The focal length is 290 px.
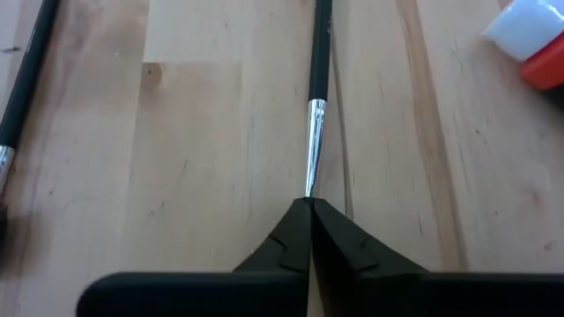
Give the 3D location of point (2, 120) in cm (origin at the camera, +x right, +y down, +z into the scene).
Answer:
(-10.1, -1.5, 10.2)

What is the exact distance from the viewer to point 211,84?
0.373 ft

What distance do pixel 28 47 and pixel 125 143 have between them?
5.6cm

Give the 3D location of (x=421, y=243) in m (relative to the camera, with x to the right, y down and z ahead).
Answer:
(0.049, 0.029, 0.101)

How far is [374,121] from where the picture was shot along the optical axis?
0.113m

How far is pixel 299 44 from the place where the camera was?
121 mm

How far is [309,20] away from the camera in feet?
0.408

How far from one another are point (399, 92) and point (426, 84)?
0.013 meters

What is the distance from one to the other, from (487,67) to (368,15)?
0.184 ft

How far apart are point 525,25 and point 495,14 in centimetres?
2.2

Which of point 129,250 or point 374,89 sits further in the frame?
point 374,89

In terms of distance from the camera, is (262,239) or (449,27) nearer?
(262,239)

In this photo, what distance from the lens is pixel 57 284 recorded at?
0.091 meters

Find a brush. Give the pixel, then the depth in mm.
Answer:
(318, 88), 113 mm

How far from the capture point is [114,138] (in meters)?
0.106

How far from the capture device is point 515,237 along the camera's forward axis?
0.103 meters

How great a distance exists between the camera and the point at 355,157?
0.109 m
